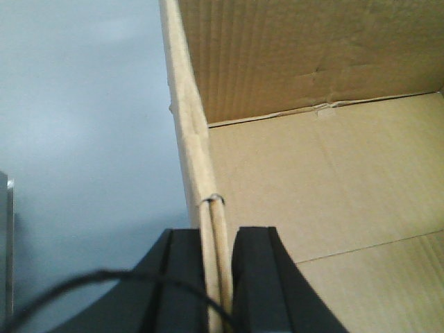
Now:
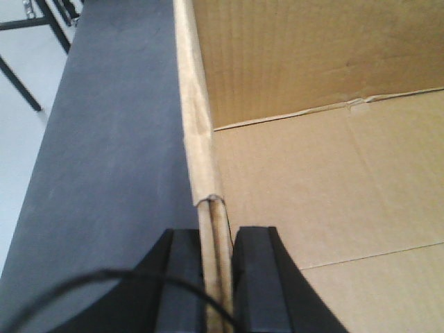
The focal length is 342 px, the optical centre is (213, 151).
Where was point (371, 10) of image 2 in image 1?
[343, 19]
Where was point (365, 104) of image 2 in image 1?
[331, 109]
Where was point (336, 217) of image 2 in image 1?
[307, 216]
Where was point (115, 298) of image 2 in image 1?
on the gripper
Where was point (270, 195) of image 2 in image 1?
[244, 196]
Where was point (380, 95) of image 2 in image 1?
[345, 101]
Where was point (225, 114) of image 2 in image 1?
hidden
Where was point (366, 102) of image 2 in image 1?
[332, 107]
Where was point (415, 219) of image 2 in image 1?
[378, 217]
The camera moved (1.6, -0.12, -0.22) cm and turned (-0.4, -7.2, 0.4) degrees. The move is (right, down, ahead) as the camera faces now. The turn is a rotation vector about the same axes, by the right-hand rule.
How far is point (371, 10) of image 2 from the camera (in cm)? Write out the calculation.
In image 1: (343, 19)
Lens distortion: small
Without the rotation = (343, 19) rotated by (0.4, 7.2, -0.4) degrees = (394, 7)
Parallax in x = 394 − 371 = 23 px
Pixels from centre = 394 − 213 = 181 px
Depth = (focal length × move right − pixels from centre × move ahead) / parallax = (342 × 1.6 − 181 × (-0.22)) / 23 = (547.2 − (-39.82)) / 23 = 587.02 / 23 = 25.5 cm
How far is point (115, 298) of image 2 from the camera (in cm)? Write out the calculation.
In image 1: it moves with the camera, so can't triangulate
Depth by eye ≈ 7.1 cm
